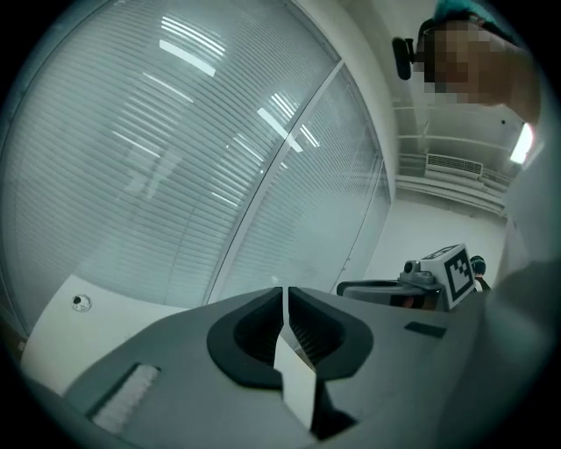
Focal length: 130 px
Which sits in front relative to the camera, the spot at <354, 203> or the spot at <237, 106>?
The spot at <237, 106>.

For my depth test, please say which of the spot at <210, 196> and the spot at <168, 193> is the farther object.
The spot at <210, 196>.

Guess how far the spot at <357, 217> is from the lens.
1116 millimeters.

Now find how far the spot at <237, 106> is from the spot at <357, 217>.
1189 millimeters.

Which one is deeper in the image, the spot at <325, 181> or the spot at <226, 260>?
The spot at <325, 181>.

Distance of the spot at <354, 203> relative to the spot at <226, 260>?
1033 millimeters.

